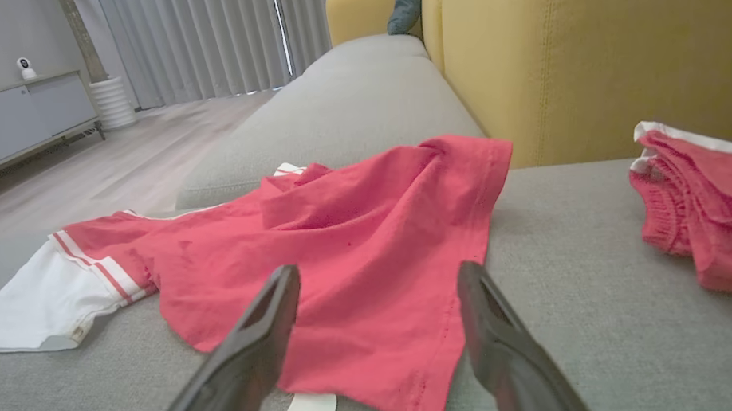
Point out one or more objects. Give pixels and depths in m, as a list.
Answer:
- mustard-yellow cushion (604, 30): 0.466 m

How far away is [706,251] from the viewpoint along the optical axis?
0.205 metres

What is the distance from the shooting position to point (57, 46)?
3047mm

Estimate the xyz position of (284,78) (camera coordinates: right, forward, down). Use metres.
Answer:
(-0.753, 3.764, -1.165)

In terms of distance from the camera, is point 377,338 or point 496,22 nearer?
point 377,338

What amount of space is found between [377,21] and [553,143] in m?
2.354

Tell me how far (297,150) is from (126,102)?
10.600 ft

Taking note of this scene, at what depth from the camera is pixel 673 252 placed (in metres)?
0.235

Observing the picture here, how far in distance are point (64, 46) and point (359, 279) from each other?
12.831 feet

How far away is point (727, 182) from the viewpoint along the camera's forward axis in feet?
0.697

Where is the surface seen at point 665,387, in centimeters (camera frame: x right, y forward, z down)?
(13.8, 16.8, 8.4)

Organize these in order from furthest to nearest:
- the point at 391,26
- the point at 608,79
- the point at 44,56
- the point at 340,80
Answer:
1. the point at 44,56
2. the point at 391,26
3. the point at 340,80
4. the point at 608,79

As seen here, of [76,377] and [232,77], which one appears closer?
[76,377]

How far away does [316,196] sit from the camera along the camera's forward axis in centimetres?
31.5

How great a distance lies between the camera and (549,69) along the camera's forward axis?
0.506 m

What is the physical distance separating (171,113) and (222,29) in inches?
34.39

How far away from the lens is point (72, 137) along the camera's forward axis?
3.071 metres

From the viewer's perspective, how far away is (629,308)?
0.695 feet
